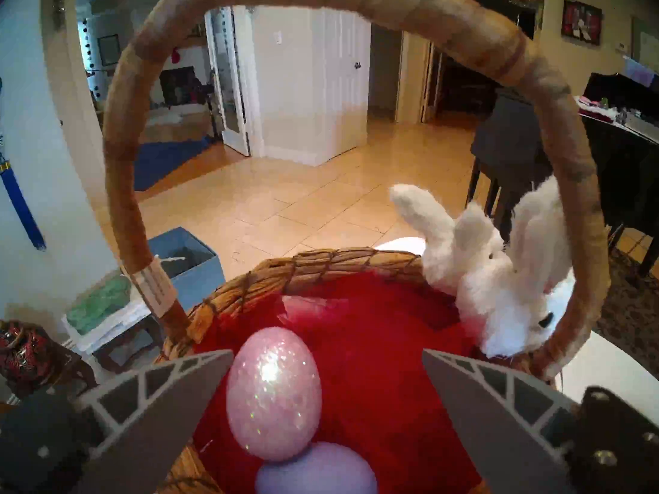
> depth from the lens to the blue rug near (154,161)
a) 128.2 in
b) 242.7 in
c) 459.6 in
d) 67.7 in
a
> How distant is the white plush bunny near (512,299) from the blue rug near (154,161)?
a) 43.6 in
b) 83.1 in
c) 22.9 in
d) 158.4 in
d
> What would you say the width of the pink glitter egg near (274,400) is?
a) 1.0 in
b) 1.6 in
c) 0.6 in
b
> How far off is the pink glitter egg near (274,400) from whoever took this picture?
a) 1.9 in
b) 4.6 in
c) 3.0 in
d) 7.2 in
b
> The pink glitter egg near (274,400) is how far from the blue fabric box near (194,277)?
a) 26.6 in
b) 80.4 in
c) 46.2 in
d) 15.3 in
c
